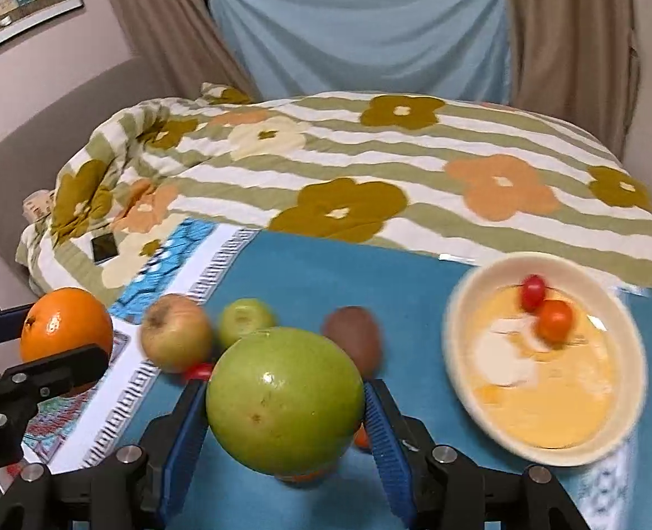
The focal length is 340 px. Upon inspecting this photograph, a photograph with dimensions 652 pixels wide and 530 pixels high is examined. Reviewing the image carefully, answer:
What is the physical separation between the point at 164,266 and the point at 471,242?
544 mm

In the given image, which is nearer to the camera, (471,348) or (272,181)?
(471,348)

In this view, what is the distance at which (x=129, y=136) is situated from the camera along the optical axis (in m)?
0.954

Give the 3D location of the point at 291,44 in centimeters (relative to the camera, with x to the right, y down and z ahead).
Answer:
(-12.5, -102.4, 134.4)

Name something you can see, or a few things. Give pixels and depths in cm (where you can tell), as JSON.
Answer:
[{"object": "brownish apple", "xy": [174, 332], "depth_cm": 25.8}, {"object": "kiwi", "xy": [353, 337], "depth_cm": 26.1}, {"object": "red cherry tomato", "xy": [533, 290], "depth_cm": 27.1}, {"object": "cream bowl", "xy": [622, 345]}, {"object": "small green fruit", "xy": [246, 316], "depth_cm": 27.5}, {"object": "green apple", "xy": [283, 399], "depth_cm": 8.5}]

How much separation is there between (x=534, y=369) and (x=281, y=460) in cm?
25.1

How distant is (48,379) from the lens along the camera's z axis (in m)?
0.102

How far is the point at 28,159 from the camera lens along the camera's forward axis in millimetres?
851

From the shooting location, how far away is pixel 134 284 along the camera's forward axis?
1.281 feet

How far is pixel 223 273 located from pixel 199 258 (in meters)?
0.051

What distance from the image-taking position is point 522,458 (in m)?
0.198

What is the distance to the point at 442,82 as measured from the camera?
129.0 cm

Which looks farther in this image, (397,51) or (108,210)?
(397,51)

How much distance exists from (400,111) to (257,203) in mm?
590

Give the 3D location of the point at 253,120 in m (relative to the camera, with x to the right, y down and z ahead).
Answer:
(-0.242, -0.516, 1.119)

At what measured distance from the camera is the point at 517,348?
25.9 cm

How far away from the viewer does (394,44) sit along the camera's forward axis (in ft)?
4.040

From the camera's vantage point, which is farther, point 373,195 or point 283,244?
point 373,195
